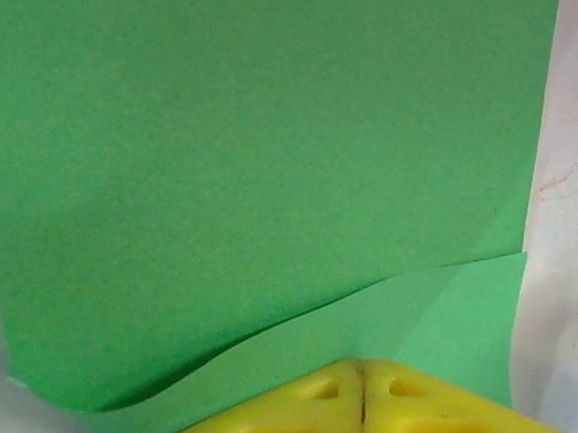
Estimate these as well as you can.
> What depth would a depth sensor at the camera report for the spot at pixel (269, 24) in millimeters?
71 mm.
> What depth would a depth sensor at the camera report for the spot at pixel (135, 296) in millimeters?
68 mm.
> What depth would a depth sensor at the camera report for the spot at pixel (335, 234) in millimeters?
86 mm.
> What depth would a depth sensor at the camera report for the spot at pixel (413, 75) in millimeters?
89 mm.
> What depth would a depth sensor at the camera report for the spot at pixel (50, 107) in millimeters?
58 mm.
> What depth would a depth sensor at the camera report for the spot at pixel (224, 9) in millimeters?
66 mm.
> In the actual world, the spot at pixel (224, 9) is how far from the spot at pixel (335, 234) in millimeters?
36 mm.
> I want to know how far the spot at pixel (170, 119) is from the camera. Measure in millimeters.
66 mm.
